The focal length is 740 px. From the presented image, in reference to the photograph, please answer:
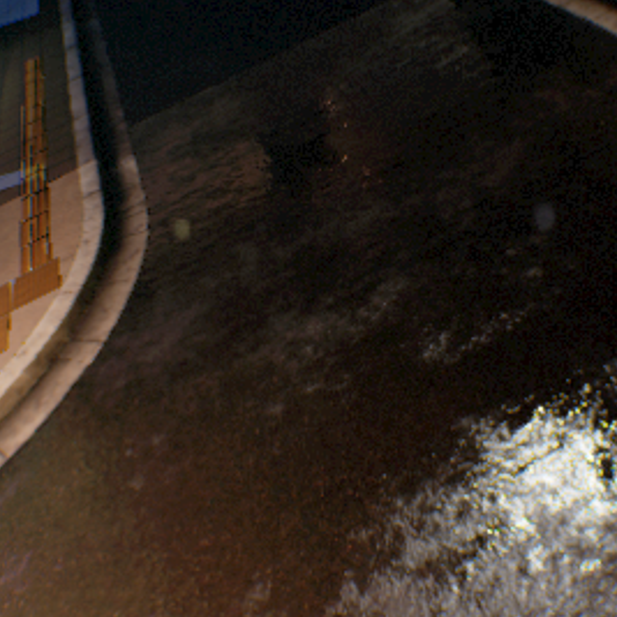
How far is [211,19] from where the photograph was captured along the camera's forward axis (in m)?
10.8

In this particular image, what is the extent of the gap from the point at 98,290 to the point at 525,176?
13.0 ft

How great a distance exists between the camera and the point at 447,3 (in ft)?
27.9

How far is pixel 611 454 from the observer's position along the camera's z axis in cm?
414

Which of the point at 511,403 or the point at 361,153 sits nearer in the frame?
the point at 511,403

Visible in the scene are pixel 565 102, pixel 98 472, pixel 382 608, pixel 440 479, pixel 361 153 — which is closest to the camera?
pixel 382 608

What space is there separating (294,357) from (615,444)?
228 centimetres

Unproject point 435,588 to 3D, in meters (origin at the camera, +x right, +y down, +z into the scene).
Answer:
(0.67, 1.43, 4.02)

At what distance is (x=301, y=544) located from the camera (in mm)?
4476

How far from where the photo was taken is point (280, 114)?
8065 mm

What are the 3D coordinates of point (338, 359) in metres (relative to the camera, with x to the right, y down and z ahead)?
(0.22, 0.33, 5.33)

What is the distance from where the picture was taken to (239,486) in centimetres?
491

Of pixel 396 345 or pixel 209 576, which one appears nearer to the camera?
pixel 209 576

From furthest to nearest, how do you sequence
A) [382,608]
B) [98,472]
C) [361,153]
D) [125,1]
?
[125,1]
[361,153]
[98,472]
[382,608]

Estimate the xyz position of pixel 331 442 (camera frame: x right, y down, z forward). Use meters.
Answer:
(0.16, 0.83, 4.87)

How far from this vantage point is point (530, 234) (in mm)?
5461

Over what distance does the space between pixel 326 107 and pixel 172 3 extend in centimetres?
568

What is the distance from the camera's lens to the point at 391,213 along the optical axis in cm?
621

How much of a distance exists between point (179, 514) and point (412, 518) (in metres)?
1.54

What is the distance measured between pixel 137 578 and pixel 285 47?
6773 millimetres

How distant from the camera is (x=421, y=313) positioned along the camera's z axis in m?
5.33

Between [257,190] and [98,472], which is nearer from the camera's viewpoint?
[98,472]

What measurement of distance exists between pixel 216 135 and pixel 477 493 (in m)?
5.37
